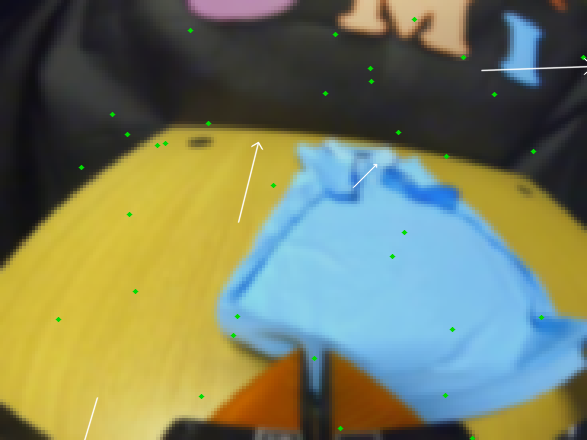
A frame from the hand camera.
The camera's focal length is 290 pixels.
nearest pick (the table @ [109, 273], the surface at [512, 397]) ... the surface at [512, 397]
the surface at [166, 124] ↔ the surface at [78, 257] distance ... 20.6 inches
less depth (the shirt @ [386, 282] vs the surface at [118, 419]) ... the surface at [118, 419]
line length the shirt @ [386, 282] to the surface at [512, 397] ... 6.9 inches
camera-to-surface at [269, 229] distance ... 12.1 inches
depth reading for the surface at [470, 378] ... 6.2 inches
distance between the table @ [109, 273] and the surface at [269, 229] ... 7.1 inches
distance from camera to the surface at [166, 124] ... 25.4 inches
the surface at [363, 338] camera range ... 7.9 inches
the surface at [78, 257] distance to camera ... 9.7 inches
